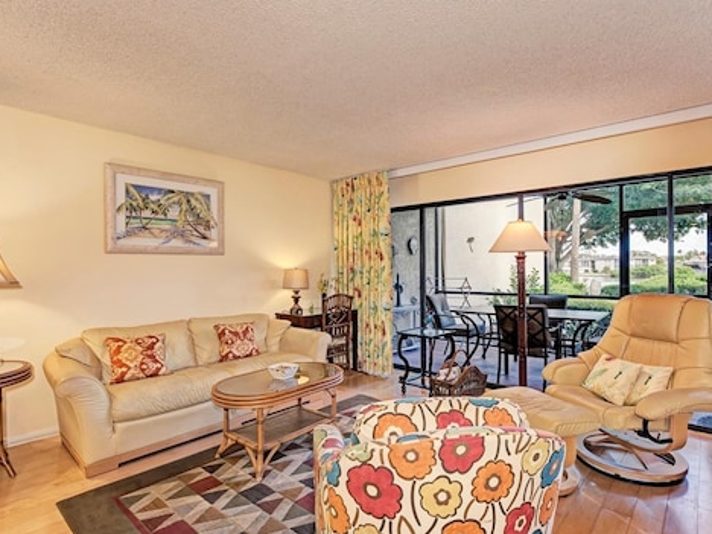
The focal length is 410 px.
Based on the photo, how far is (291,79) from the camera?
2.72 metres

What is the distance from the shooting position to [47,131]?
3408 millimetres

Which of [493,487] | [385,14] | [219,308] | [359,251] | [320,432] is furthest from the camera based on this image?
[359,251]

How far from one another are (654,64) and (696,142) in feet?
4.28

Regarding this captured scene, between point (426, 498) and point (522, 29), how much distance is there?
227cm

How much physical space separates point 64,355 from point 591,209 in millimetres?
5263

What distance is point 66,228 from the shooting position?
138 inches

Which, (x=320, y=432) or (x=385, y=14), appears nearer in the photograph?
(x=320, y=432)

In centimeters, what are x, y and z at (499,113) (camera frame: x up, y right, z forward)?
(127, 120, 331)

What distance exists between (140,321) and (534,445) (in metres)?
3.79

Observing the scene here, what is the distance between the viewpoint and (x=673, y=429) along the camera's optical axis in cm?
236

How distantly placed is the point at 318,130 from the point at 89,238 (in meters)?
2.22

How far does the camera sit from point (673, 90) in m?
2.86

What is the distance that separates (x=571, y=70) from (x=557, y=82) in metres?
0.18

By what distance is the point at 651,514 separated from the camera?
7.01 ft

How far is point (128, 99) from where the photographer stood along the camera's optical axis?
9.99 ft

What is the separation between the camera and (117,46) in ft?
7.62

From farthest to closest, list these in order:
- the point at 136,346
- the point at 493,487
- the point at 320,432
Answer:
the point at 136,346 → the point at 320,432 → the point at 493,487

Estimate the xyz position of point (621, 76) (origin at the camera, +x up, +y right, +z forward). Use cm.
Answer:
(128, 179, 266)

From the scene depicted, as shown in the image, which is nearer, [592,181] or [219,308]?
[592,181]

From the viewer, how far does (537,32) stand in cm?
216

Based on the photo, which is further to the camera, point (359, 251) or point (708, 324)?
point (359, 251)

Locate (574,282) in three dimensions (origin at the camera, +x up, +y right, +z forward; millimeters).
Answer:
(-185, 2670, 4849)
